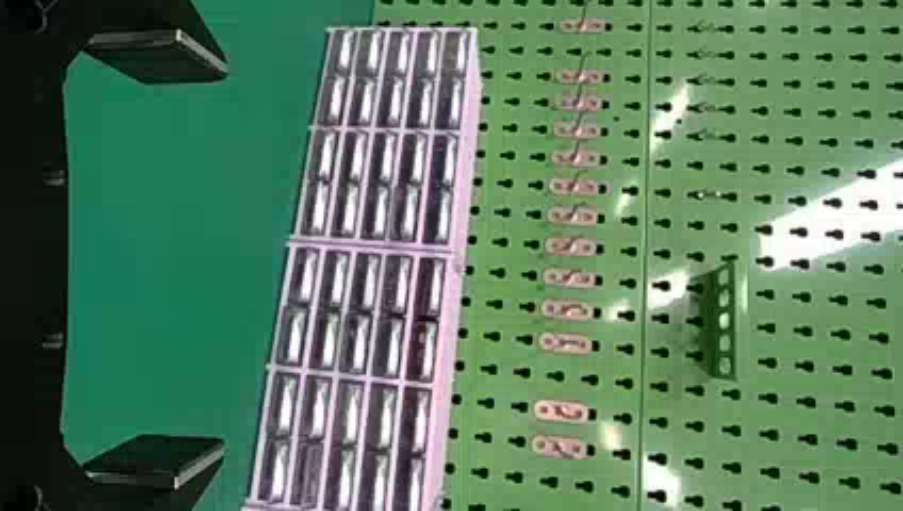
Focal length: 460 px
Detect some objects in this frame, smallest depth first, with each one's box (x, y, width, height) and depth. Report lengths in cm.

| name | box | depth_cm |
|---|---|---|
| green bracket with holes | [686, 260, 53, 119] | 66.8 |
| green pegboard | [377, 0, 526, 511] | 72.2 |

